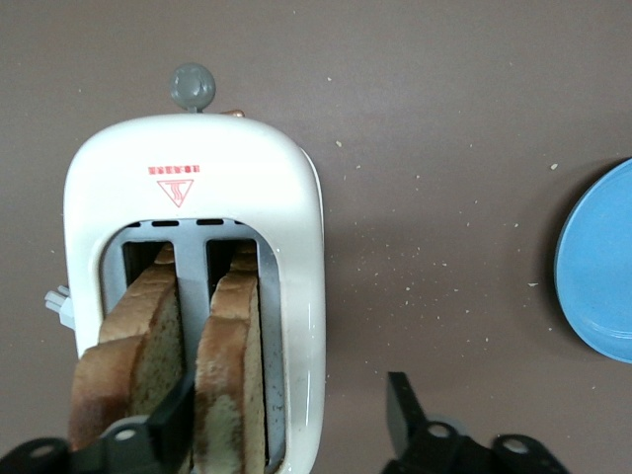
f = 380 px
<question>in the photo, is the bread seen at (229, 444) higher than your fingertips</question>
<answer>No.</answer>
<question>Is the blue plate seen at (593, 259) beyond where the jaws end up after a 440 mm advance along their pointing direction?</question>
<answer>No.</answer>
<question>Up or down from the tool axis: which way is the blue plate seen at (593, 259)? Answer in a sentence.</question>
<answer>For pointing at the blue plate seen at (593, 259), the required vertical shift in the gripper's own frame is up.</answer>
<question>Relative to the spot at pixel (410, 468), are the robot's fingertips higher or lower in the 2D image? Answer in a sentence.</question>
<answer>In the 2D image, the robot's fingertips appear higher than the spot at pixel (410, 468).</answer>
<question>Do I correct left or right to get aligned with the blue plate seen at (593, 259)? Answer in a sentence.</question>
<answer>In the photo, the blue plate seen at (593, 259) is found to the right of the gripper.</answer>
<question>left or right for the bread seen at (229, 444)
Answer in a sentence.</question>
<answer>Horizontally, the bread seen at (229, 444) is offset from the gripper to the left.</answer>
